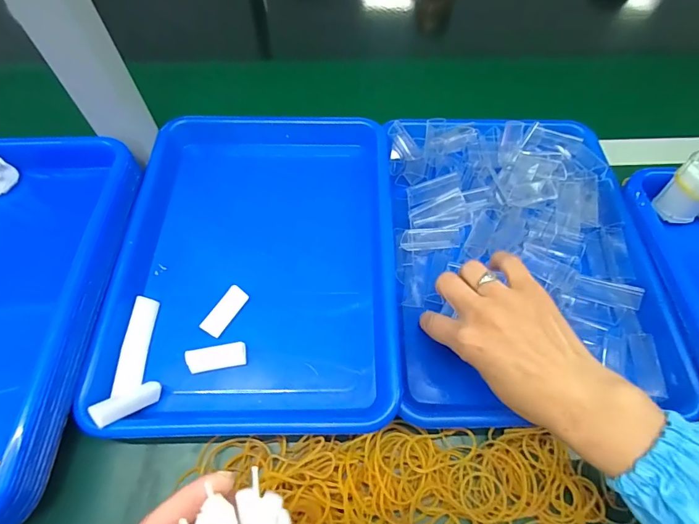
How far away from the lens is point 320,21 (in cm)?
197.6

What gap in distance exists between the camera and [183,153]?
0.46 metres

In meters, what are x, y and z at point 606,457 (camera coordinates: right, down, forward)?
(0.147, 0.111, 0.229)

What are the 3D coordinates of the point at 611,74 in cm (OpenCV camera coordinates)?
(70.5, -50.4, 107.8)

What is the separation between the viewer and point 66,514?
0.30 metres

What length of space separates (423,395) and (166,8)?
2.829 ft

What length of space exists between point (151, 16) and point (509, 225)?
0.78 m

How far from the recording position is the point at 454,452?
0.30 meters

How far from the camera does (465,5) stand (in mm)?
1880

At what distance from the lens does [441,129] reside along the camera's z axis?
0.45 metres

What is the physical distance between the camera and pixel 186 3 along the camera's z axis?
32.96 inches

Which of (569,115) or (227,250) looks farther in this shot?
(569,115)

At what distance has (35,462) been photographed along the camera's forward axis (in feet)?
0.90

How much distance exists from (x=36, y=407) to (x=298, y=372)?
7.12 inches

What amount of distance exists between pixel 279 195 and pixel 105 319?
0.685 ft

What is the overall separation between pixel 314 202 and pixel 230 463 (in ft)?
0.87

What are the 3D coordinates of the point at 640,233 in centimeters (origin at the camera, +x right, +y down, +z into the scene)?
(27.8, -2.7, 38.2)

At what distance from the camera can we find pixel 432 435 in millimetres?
315

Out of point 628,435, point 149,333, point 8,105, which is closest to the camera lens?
point 628,435

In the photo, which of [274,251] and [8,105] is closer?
[274,251]

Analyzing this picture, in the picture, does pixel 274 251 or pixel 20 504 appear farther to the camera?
pixel 274 251

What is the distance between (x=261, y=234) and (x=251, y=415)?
0.625 feet

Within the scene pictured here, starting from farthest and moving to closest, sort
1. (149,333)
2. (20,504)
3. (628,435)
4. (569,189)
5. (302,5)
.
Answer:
(302,5) > (569,189) > (149,333) > (20,504) > (628,435)
